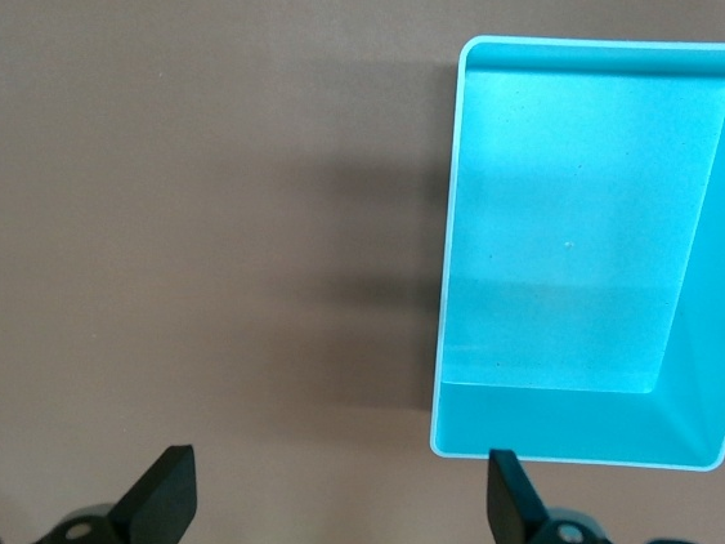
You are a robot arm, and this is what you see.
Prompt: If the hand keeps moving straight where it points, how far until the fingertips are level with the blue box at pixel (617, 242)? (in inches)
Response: 11.6

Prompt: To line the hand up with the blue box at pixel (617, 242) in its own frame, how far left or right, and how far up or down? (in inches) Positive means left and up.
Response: (-9.0, 2.4)

